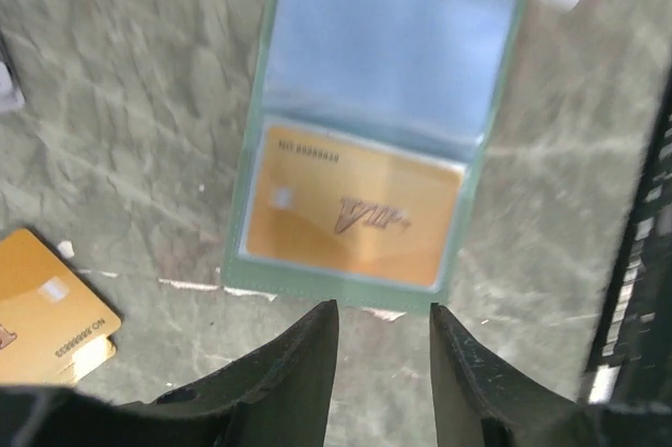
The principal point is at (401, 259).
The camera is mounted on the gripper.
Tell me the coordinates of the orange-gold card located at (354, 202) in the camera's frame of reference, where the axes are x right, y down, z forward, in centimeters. [-2.1, -2.5, 20.2]
